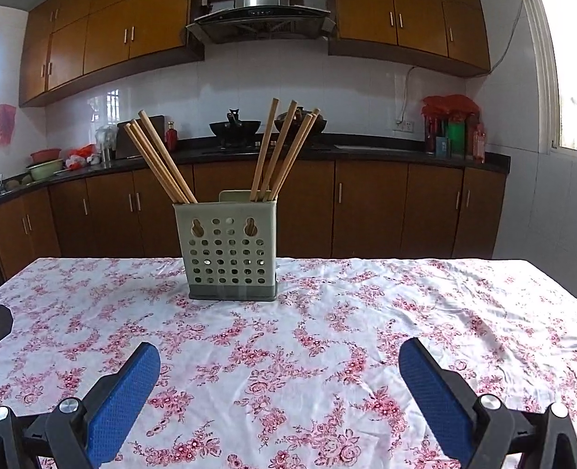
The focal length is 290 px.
**Taking 100 cm as the threshold, is the surface at <434, 171> beyond it from the camera?**
yep

**Straight-line distance, the surface at <434, 171> to the surface at <483, 117>? Reply in plain English.**
Around 79.0 cm.

**How far does the surface at <432, 323> lie from the point of view of this shot? Reply in plain English.**
Depth: 33.4 cm.

